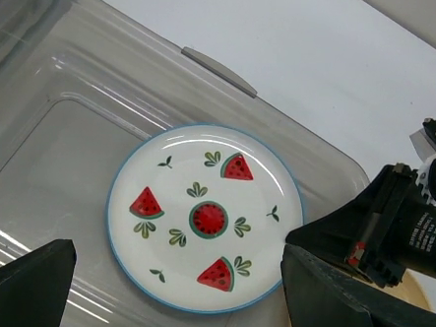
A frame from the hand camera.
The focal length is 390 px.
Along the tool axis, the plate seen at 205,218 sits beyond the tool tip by 174 mm.
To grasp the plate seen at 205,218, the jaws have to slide right.
